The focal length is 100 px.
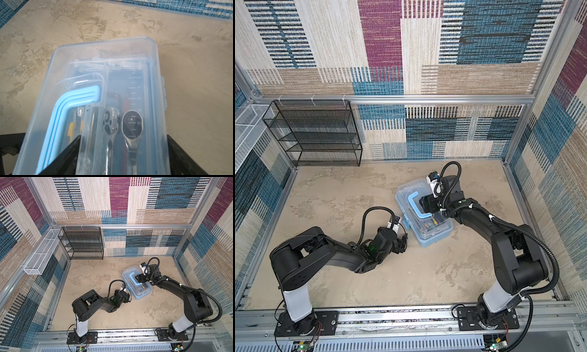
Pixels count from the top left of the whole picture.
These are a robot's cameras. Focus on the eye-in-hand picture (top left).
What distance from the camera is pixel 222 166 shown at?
5.86 inches

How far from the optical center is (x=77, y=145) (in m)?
0.084

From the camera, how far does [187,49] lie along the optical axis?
0.752ft

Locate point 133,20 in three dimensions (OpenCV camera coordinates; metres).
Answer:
(0.053, -0.196, 0.303)

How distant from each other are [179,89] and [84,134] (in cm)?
20.2

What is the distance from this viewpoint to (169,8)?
31.1 cm

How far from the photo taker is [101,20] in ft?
1.104

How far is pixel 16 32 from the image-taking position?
0.427 metres

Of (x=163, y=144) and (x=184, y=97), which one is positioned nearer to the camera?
(x=163, y=144)

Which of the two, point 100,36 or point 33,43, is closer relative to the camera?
point 100,36

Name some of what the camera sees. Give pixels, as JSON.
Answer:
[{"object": "blue handle", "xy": [61, 108]}, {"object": "clear lid", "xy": [106, 50]}, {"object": "clear tray", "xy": [88, 121]}]

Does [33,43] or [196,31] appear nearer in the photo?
[196,31]

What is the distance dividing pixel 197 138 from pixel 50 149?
0.230 m

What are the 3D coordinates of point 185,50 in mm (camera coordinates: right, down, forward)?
(170, -85, 230)

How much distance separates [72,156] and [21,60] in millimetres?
423

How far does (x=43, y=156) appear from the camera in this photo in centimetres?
11.6

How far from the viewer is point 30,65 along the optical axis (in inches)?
13.29

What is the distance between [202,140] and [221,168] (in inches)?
1.63
